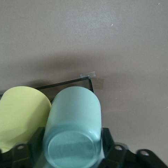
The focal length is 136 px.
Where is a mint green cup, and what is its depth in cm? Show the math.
Position in the image: (72, 119)
Opposite edges: (45, 127), (101, 127)
Span in the image = 101 - 45 = 56 px
True span ~ 5.8 cm
Distance from the camera = focal length * true span / span in the image = 136 * 5.8 / 56 = 14.1 cm
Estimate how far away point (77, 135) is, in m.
0.124
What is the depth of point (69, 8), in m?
0.236
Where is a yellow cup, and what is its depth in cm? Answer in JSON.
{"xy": [16, 116], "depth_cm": 15.0}
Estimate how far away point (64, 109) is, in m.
0.147
